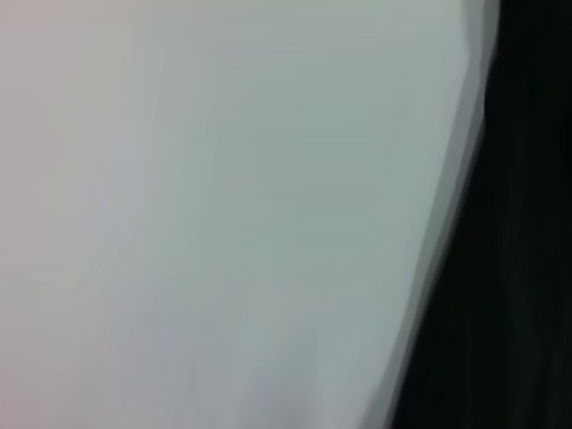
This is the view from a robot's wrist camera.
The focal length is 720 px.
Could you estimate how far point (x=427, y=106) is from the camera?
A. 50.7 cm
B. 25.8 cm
B.
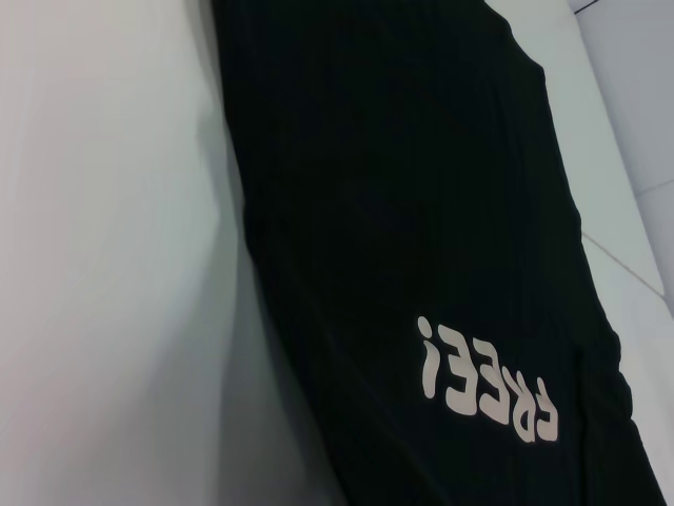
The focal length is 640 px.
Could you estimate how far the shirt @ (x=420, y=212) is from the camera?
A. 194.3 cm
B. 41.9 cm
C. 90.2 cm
B.
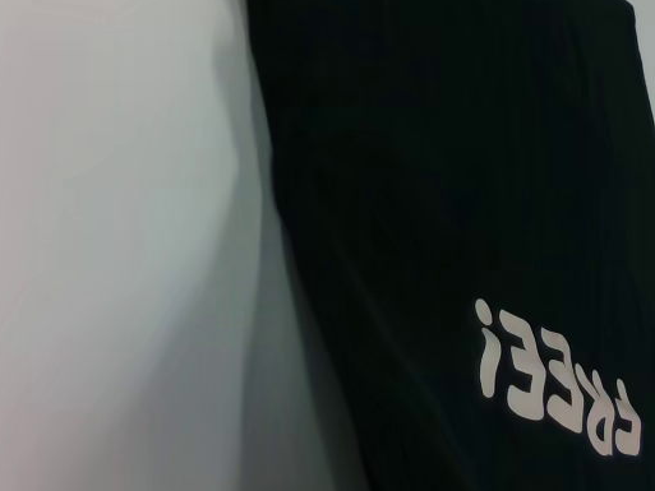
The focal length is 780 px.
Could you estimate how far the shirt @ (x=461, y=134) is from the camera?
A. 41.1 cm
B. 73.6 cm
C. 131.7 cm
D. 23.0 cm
A.
